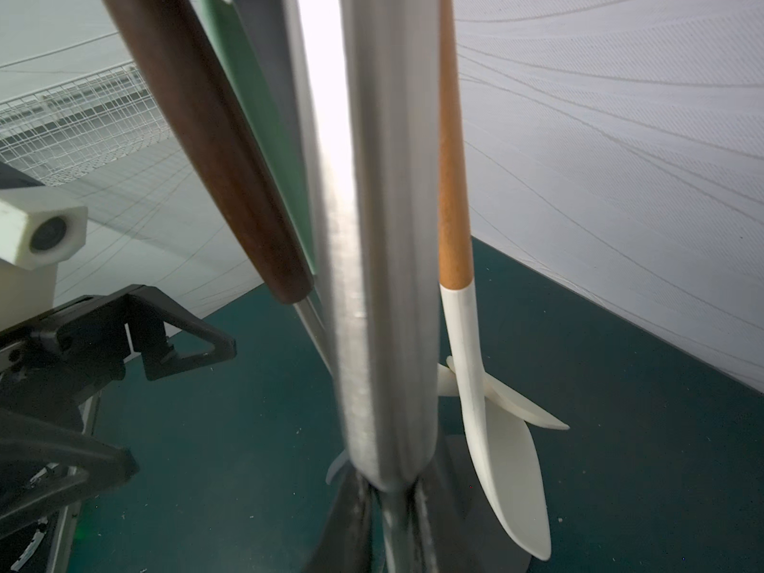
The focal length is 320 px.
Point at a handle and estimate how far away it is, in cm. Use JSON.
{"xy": [161, 28], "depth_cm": 7.5}
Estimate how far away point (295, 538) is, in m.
0.34
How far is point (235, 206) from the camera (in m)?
0.10
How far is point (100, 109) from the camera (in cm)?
48.8
